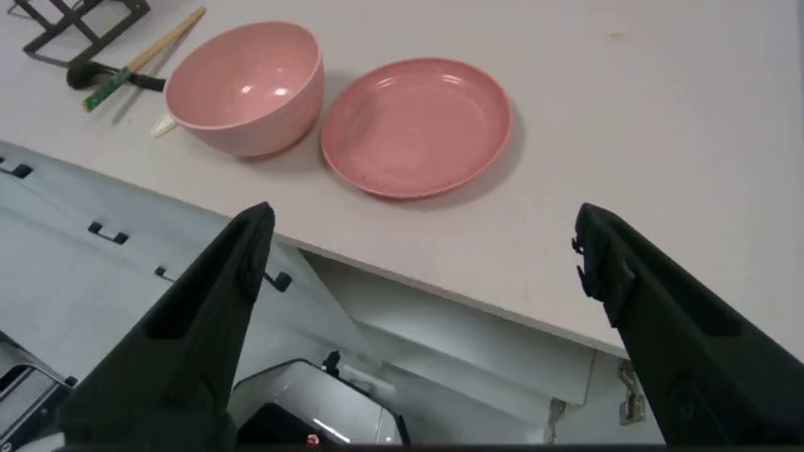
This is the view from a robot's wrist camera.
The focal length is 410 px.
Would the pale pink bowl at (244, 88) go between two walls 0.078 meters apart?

No.

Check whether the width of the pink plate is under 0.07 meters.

No.

